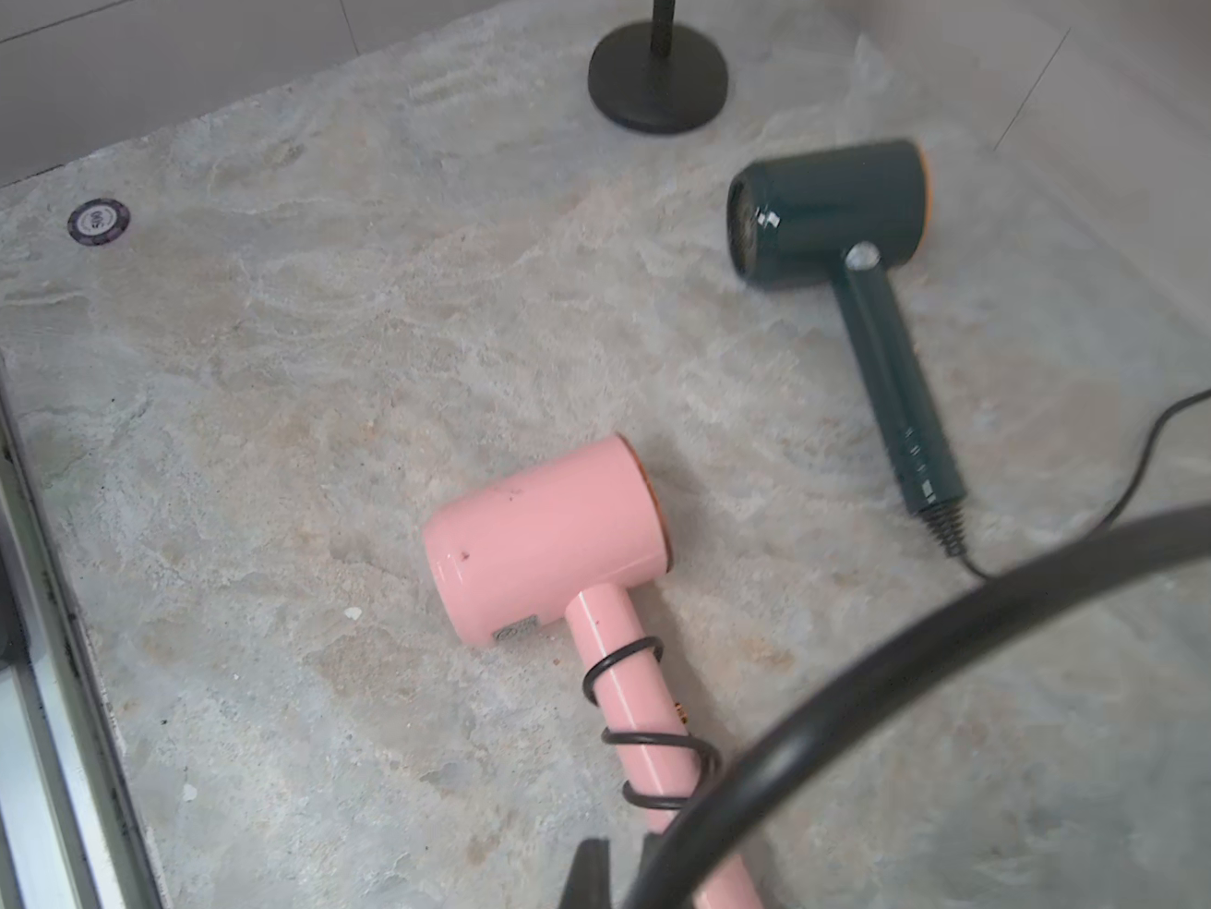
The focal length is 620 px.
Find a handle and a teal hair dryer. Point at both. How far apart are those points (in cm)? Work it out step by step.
Handle: pixel (920, 456), depth ≈ 35.8 cm
Teal hair dryer: pixel (828, 213), depth ≈ 38.9 cm
Difference in the image plane ≈ 15.1 cm
Depth difference = 38.9 − 35.8 = 3.1 cm
Distance = √(difference in the image plane² + depth difference²) = √(15.1² + 3.1²) = 15.4 cm
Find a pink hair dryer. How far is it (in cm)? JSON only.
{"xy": [545, 549], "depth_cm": 29.7}
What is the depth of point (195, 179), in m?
0.475
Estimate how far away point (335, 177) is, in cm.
47.7
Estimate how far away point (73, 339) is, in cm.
42.0
